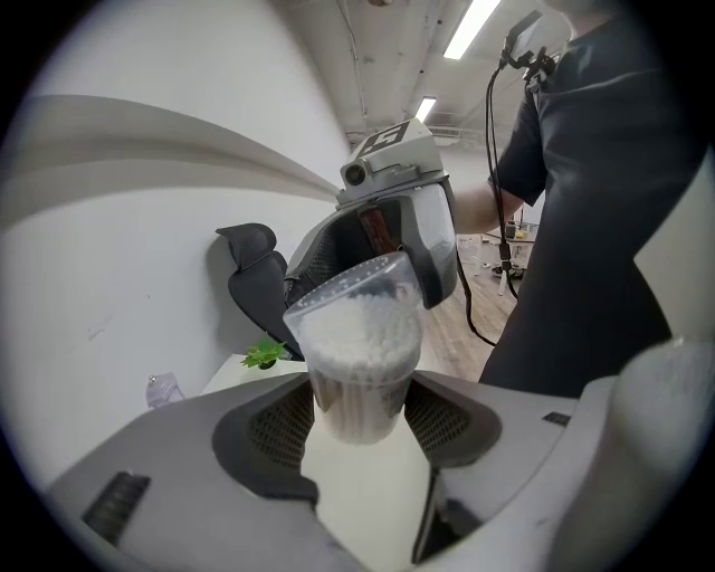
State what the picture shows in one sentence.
The picture shows a wrist-level fisheye view of a gripper holding a clear cup of white material, with another gripper device and a person in dark clothing nearby.
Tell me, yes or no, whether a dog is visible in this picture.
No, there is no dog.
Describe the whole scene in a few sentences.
A gripper with dark textured pads holds a clear cup filled with white material above a pale table, while a second gripper device is right behind the cup. A person in dark clothing stands on the right, and a black chair and a small green plant are near the white wall on the left. Bright ceiling lights hang over a room with a wood-look floor.
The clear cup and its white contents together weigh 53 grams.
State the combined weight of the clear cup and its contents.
The clear cup and its contents weigh 53 grams together.
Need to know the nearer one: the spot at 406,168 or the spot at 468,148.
spot at 406,168
